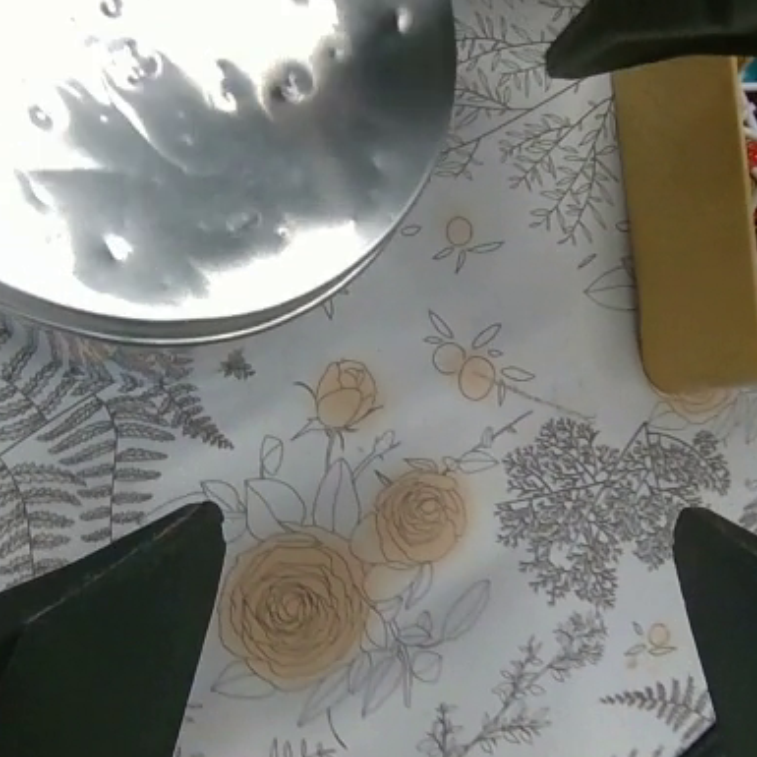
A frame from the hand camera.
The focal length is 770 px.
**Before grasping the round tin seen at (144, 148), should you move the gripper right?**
No

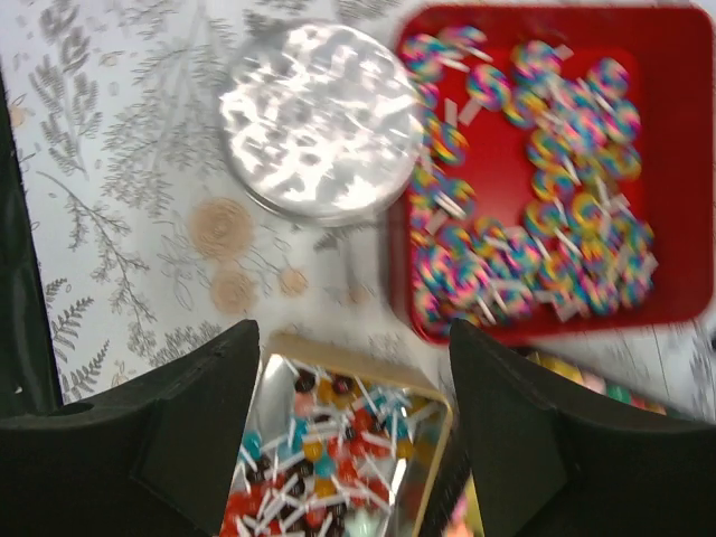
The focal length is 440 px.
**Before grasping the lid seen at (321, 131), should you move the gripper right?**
No

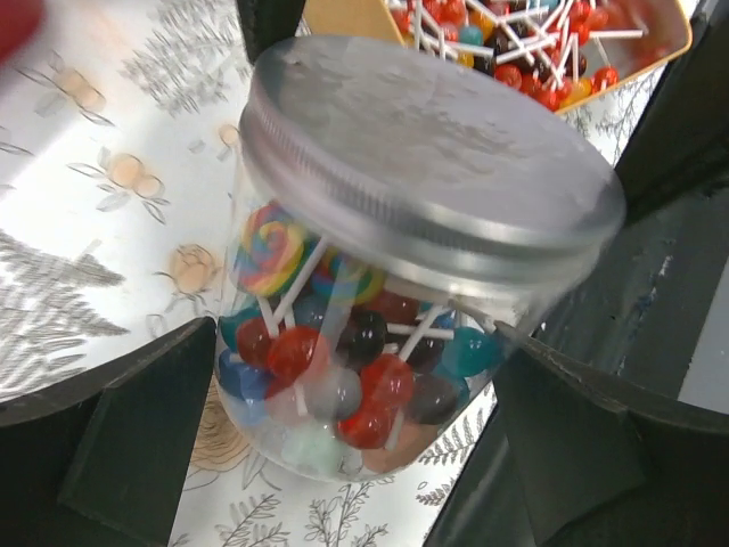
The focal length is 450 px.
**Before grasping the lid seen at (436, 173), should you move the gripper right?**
Yes

